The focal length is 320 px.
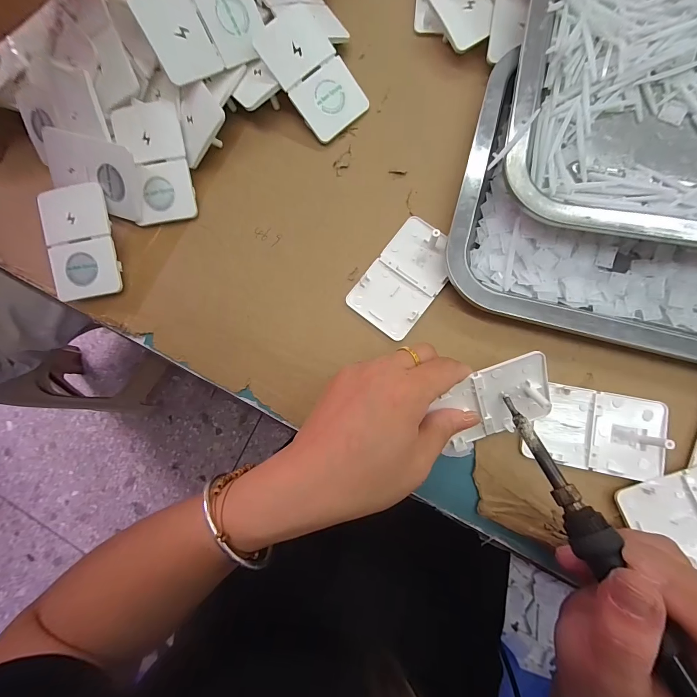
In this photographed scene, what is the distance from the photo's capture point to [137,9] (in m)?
0.212

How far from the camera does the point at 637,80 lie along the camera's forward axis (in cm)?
21.7

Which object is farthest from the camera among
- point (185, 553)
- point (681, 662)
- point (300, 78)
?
point (300, 78)

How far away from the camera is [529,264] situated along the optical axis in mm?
222

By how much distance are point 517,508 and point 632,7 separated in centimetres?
34.6

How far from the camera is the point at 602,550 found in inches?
6.02

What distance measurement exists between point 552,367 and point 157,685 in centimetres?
46.8

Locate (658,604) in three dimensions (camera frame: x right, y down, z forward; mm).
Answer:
(125, 104, 128)

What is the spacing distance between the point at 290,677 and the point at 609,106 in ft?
2.111

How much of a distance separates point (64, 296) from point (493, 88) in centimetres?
36.8

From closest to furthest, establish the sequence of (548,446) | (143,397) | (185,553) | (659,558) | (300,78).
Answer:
(659,558) < (185,553) < (548,446) < (300,78) < (143,397)

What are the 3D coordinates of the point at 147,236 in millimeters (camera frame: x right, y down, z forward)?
(-165, -92, 260)

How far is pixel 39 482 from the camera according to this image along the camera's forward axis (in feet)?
3.468

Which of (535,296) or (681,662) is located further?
(535,296)

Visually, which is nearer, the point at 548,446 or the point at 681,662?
the point at 681,662

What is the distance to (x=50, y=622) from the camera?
0.598ft

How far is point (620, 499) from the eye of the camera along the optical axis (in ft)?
0.658

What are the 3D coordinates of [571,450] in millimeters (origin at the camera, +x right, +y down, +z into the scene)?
(148, 68, 210)

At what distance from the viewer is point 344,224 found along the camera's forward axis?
0.823 feet

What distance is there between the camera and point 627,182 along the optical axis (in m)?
0.212

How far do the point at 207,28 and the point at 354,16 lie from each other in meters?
0.129

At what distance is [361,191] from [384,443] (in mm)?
198
